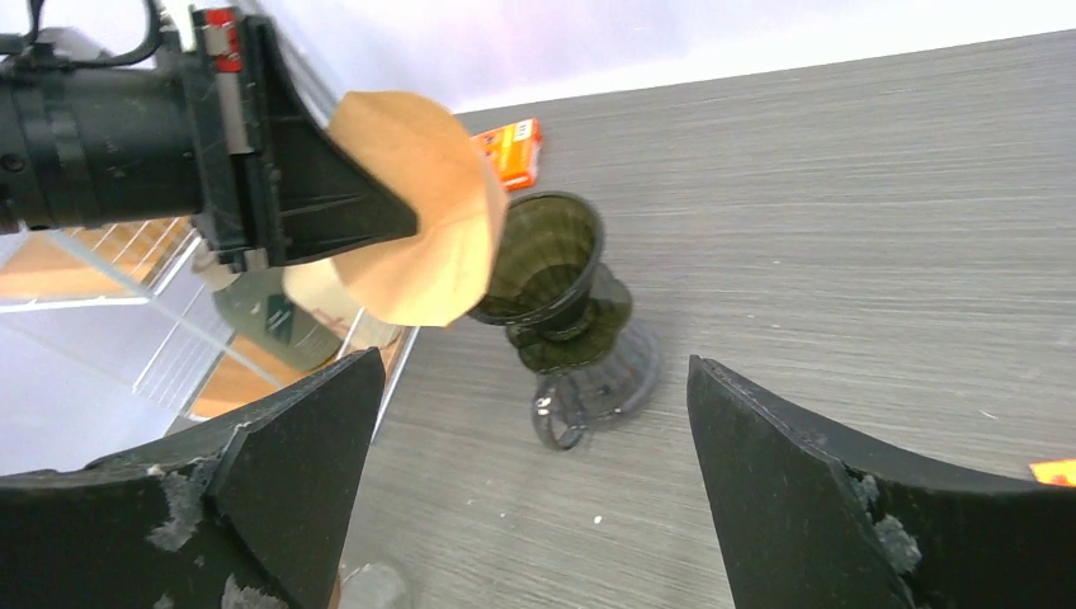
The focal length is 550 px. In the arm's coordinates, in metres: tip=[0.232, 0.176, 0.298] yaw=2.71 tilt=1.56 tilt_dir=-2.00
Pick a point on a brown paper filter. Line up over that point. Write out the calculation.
Brown paper filter: pixel (416, 278)
Where the gripper would land: (721, 586)
Gap right in the image ≈ -0.090 m
Gap up in the image ≈ 0.107 m
Image right, in the arm's axes = (cos(yaw), sin(yaw)) = (cos(2.71), sin(2.71)) = (-0.908, 0.418)
Image up, in the arm's axes = (-sin(yaw), cos(yaw)) = (-0.418, -0.908)
Move = gap right × image right + gap up × image up = -0.090 × (-0.908, 0.418) + 0.107 × (-0.418, -0.908) = (0.037, -0.135) m
Target = tip + move = (0.232, 0.176) + (0.037, -0.135) = (0.269, 0.041) m
Length of the move = √(0.037² + (-0.135)²) = 0.140 m
Already lined up (within 0.02 m)? 0.140 ≥ 0.02, so no
